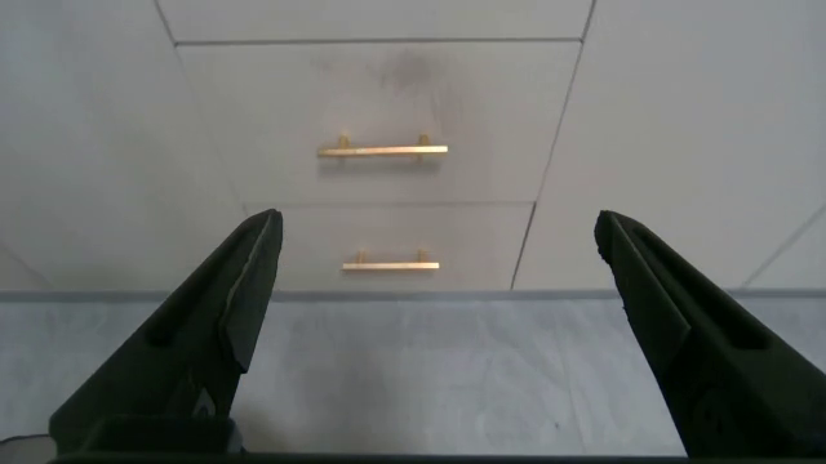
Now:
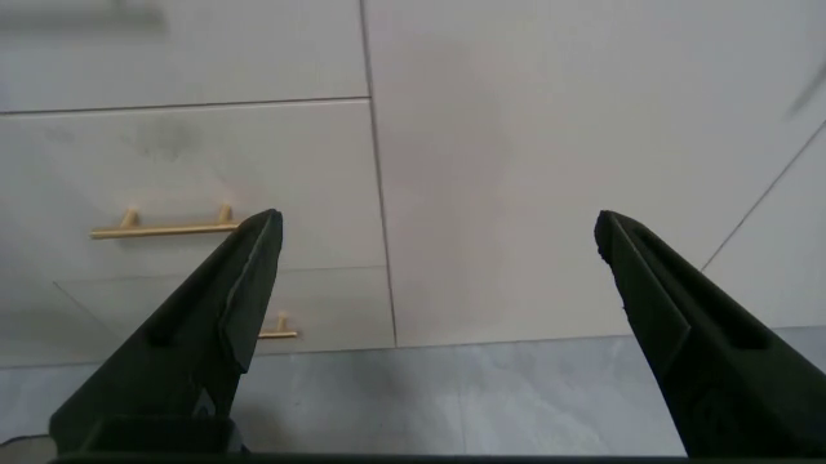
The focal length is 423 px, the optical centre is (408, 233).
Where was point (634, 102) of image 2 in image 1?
[780, 54]
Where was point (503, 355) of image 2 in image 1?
[594, 306]
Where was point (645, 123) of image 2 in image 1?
[784, 74]
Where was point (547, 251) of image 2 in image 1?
[664, 198]
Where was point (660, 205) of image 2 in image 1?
[774, 154]
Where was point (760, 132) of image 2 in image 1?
out of view
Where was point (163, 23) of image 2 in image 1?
out of view
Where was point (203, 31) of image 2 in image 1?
out of view
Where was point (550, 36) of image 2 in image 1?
out of view
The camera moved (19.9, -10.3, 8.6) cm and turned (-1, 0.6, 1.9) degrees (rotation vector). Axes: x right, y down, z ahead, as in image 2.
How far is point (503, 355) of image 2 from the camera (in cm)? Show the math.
Match in image 1: (594, 306)
Lens distortion: small
Corrected for the turn = (594, 306) rotated by (1, -0.6, -1.9) degrees = (590, 292)
Parallax in x = 590 - 503 = 87 px
Pixels from centre = 590 - 408 = 182 px
Depth = (focal length * move right - pixels from centre * move ahead) / parallax = (423 * 19.9 - 182 * 8.6) / 87 = (8417.7 - 1565.2) / 87 = 6852.5 / 87 = 78.8 cm
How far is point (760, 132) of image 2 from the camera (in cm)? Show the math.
Match in image 1: out of view, so can't triangulate
Depth ~ 40.5 cm
